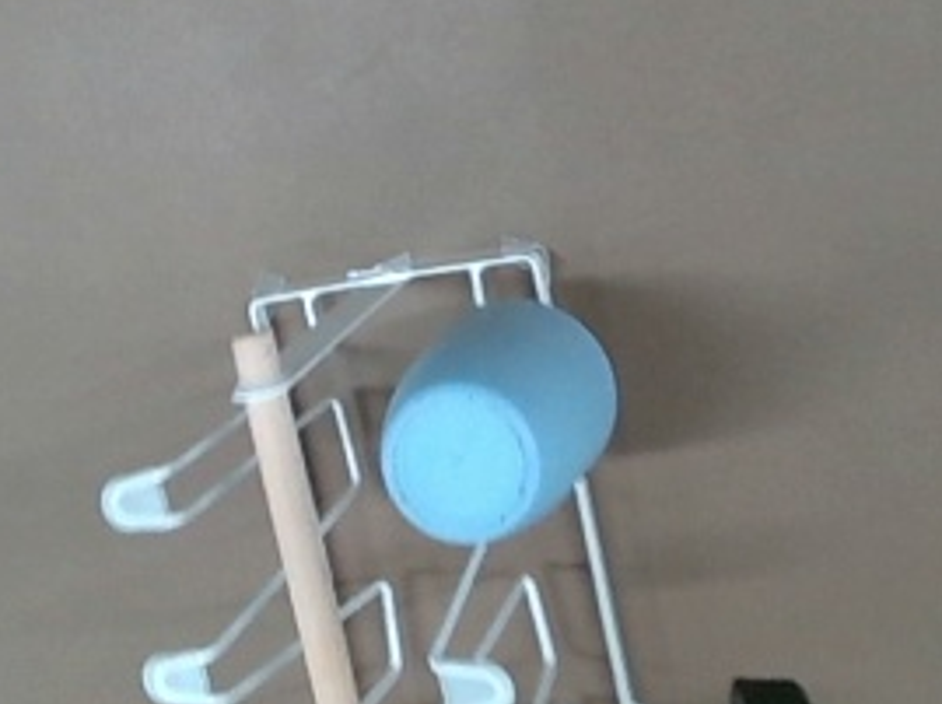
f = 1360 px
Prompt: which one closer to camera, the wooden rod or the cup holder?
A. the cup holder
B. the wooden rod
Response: B. the wooden rod

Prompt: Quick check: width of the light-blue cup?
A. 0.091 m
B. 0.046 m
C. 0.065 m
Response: C. 0.065 m

